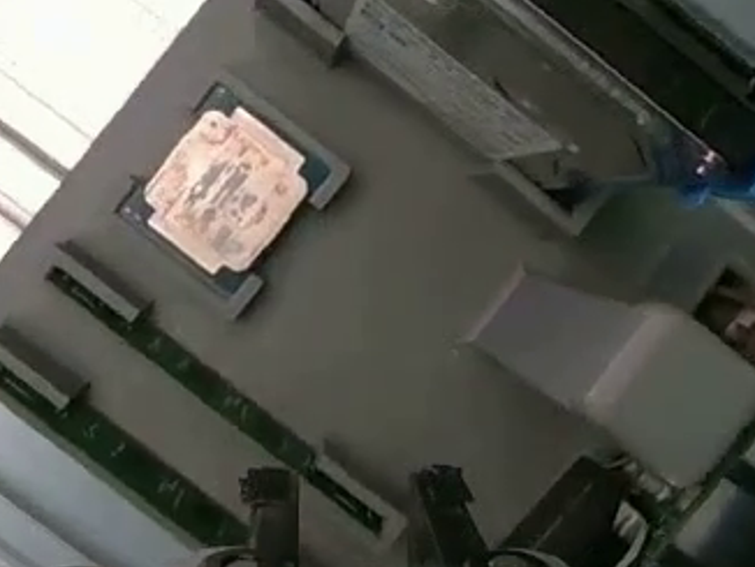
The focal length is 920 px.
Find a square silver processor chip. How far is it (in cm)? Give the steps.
Position in the image: (228, 190)
Edge pixels: (178, 250), (272, 133)
Size in pixels = √((272 - 178)² + (250 - 133)²) = 150 px
True size ≈ 4.9 cm
Depth = focal length × true size / size in pixels = 920 × 4.9 / 150 = 30.1 cm
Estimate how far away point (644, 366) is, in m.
0.178
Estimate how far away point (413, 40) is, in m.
0.224
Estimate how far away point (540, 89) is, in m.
0.191
